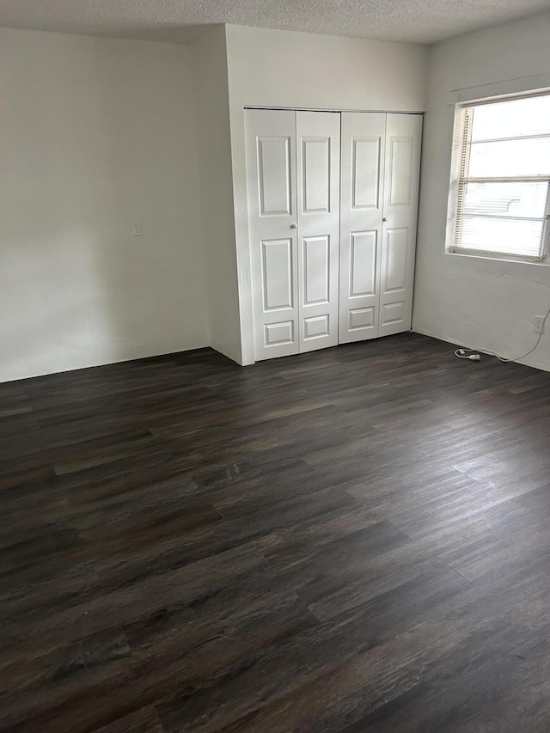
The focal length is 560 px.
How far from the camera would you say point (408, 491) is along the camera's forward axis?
2.79 m

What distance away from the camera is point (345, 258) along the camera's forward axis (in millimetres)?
4938

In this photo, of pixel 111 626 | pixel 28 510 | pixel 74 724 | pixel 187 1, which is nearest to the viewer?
pixel 74 724

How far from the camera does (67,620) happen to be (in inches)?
80.0

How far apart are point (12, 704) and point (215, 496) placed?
4.15ft

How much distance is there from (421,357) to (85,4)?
11.6 ft

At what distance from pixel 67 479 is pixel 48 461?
280 millimetres

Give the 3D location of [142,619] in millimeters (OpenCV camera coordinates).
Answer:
(-484, 921, 2025)

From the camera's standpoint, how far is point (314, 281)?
484 cm

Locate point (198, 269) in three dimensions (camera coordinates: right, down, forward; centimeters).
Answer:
(-70, -88, 504)

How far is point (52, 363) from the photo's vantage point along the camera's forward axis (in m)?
4.65

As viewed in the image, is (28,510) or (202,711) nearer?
(202,711)

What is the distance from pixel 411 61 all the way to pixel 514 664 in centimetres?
468

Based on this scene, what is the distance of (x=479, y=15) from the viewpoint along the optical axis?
3.90 meters

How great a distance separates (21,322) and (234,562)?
10.1 feet

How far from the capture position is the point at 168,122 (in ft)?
15.1

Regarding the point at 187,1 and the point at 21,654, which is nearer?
the point at 21,654

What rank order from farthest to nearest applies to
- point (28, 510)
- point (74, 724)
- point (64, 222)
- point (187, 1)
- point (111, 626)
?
point (64, 222), point (187, 1), point (28, 510), point (111, 626), point (74, 724)

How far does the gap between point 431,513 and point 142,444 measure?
174cm

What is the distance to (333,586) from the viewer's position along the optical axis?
2158 mm

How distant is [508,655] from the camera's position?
1826 mm

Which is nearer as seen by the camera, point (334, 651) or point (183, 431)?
point (334, 651)

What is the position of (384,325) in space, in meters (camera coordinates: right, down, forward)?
(1.06, -0.40, 5.39)
